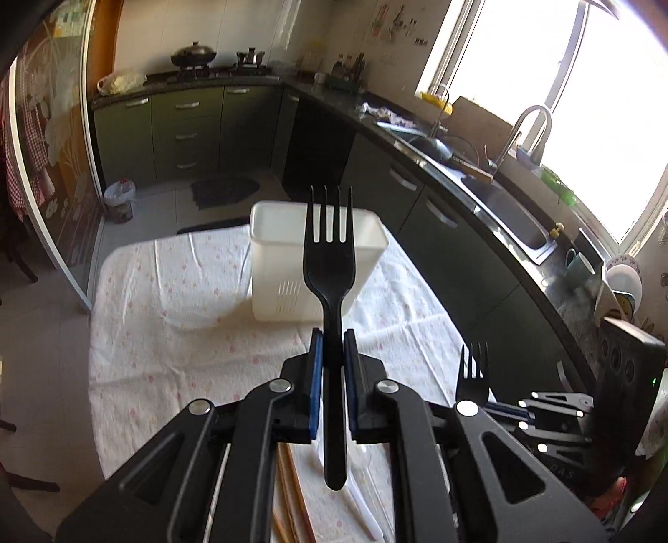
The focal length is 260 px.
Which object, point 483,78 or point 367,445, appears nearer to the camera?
point 367,445

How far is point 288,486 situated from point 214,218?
5.144ft

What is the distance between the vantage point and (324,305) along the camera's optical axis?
12.1 centimetres

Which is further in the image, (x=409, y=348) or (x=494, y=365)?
(x=494, y=365)

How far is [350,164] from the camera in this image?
3.340 ft

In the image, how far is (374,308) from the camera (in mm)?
414

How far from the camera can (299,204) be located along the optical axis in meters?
0.277

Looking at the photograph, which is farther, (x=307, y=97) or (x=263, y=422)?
(x=307, y=97)

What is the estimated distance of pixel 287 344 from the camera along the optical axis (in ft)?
1.086

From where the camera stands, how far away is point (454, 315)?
2.407ft

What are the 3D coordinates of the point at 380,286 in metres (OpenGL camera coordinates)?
(0.085, -0.021, -0.448)

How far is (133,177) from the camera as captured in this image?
4.219 feet

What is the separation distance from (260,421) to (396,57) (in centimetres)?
186.3

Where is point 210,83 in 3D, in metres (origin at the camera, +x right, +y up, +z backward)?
(-0.734, 1.151, -1.099)

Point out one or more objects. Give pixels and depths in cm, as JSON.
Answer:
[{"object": "white slotted utensil holder", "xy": [280, 266], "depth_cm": 25.7}, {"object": "sink counter", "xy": [502, 206], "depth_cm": 86.3}, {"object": "black plastic fork", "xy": [329, 259], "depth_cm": 12.5}]

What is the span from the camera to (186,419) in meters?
0.058

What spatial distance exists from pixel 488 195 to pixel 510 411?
1.000 meters

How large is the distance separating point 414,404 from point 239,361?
0.282 meters
